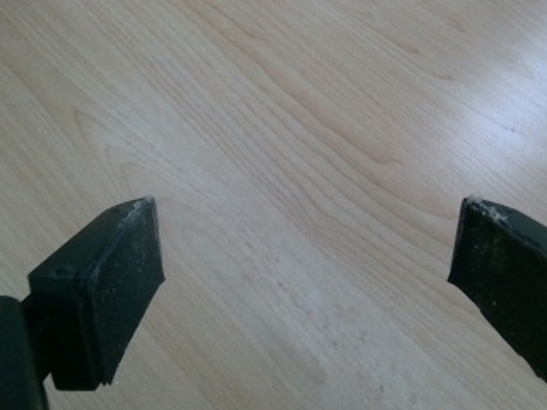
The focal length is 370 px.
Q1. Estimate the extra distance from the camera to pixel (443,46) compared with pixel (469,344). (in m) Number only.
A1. 0.087

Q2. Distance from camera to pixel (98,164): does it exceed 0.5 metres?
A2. nope

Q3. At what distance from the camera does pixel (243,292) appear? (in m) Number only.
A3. 0.190

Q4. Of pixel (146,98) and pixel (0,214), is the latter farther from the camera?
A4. nope

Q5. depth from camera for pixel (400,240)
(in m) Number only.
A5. 0.210

